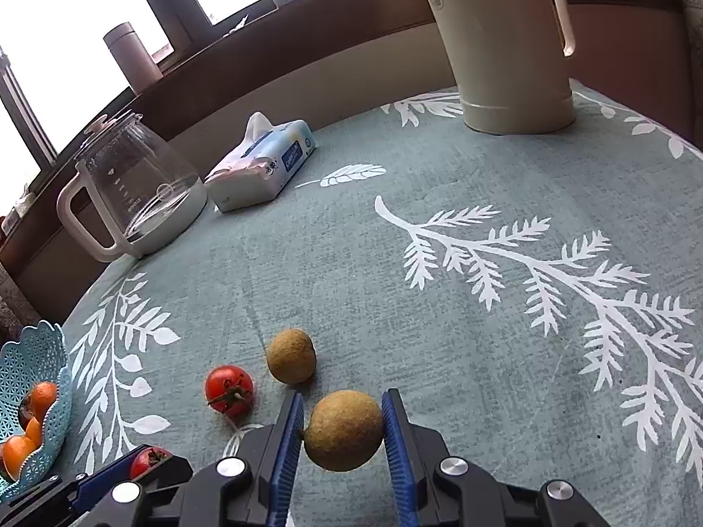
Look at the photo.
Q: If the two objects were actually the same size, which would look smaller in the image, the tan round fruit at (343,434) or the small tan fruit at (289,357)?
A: the small tan fruit
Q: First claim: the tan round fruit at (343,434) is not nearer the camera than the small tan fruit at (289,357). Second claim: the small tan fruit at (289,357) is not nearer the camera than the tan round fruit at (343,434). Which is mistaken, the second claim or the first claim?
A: the first claim
